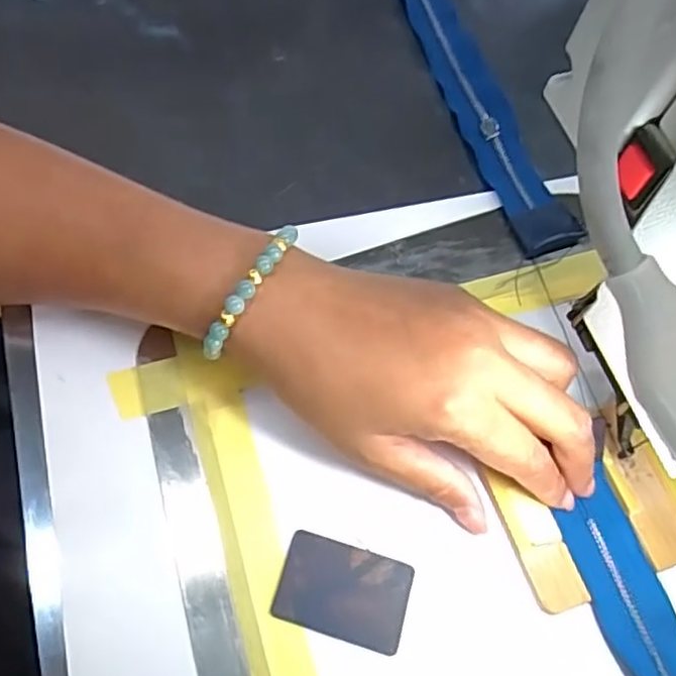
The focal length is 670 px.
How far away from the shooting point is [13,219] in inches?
10.94

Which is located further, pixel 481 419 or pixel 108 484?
pixel 108 484

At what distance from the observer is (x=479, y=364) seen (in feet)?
0.83

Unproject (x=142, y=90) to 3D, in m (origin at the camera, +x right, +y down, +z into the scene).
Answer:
(-0.115, -0.146, 0.392)

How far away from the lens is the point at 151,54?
1.312ft

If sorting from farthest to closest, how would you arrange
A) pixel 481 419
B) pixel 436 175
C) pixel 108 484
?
pixel 436 175 > pixel 108 484 > pixel 481 419

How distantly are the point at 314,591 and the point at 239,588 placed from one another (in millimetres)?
30

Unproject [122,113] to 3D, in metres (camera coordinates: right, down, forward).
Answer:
(-0.127, -0.133, 0.393)

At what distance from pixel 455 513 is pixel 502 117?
233 millimetres

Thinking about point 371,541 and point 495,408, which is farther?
point 371,541

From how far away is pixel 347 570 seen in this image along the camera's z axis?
27.7 centimetres

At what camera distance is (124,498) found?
280 mm

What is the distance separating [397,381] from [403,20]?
29.1 cm

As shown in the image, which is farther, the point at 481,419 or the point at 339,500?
the point at 339,500

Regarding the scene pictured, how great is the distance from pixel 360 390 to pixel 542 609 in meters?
0.12

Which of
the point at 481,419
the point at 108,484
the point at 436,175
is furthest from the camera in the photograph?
the point at 436,175

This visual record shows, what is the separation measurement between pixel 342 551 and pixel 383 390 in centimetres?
7.6

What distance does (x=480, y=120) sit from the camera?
393 millimetres

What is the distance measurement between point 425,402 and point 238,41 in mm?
279

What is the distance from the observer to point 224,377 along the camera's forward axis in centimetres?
30.9

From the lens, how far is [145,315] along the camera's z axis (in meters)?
0.28

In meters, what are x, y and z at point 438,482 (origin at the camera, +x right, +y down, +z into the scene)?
(0.041, 0.059, 0.276)

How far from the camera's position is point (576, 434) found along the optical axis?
10.21 inches
